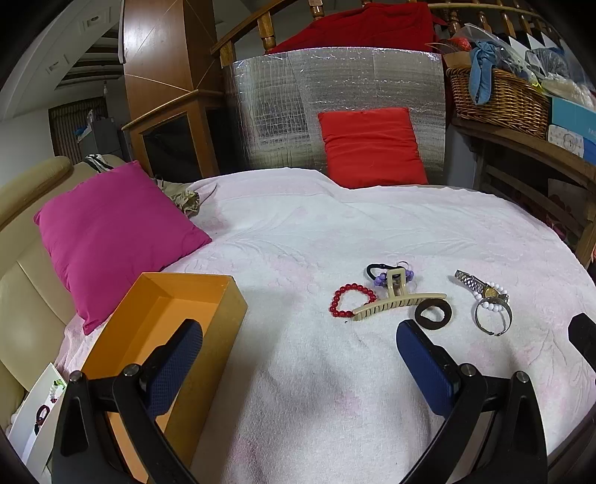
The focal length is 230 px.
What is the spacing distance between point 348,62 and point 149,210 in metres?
0.959

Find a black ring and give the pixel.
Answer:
[433,315]

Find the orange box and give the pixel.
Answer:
(163, 335)

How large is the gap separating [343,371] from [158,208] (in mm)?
529

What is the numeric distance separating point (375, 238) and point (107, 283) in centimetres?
55.7

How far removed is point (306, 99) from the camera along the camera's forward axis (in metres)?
0.846

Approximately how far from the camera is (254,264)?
41.8 cm

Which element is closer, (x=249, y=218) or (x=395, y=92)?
(x=249, y=218)

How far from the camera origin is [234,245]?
490 mm

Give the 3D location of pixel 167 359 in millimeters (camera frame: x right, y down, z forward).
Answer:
(-51, 41, 72)

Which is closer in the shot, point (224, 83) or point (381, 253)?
point (381, 253)

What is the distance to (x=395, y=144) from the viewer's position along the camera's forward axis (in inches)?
30.74

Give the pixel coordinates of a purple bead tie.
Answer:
(380,281)

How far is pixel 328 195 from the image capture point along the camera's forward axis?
1.915 feet

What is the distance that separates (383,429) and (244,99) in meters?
1.177

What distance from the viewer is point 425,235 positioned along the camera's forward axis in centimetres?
41.2

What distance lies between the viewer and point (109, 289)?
350 millimetres

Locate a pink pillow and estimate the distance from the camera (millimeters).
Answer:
(108,238), 362 millimeters

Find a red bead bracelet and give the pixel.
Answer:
(350, 299)

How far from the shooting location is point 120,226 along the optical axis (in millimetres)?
390

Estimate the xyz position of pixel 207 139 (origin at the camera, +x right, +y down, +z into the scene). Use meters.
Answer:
(-0.373, -0.481, 0.804)

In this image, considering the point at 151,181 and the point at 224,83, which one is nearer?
the point at 151,181
